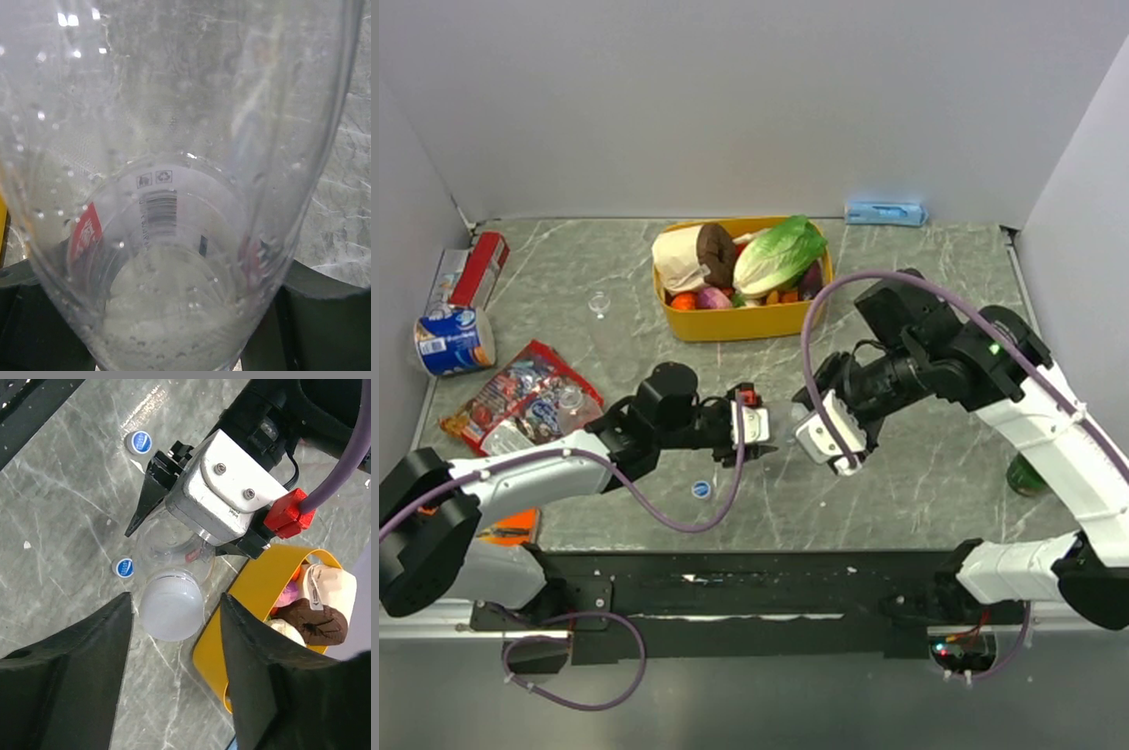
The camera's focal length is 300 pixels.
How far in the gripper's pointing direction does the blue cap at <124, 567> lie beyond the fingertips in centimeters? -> 19.1 cm
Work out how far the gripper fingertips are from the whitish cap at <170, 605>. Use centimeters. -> 0.3 cm
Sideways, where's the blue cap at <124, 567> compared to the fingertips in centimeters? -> Left by 8.3 cm
